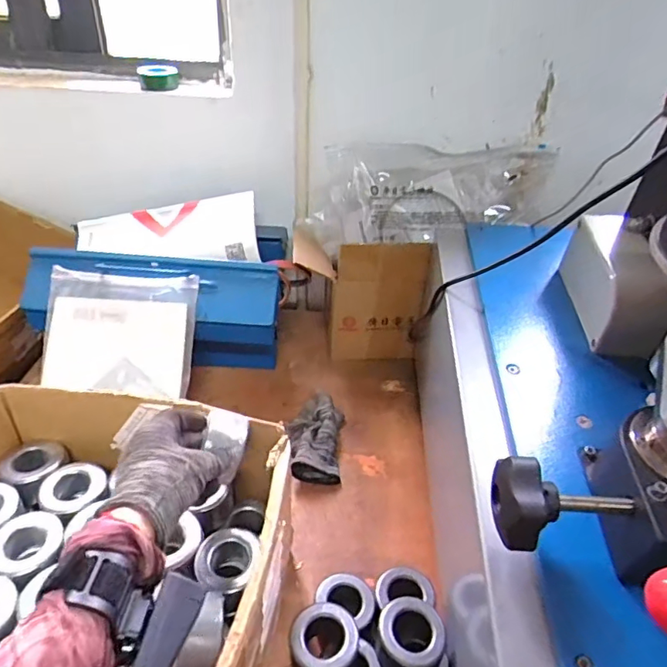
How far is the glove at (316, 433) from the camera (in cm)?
71.5
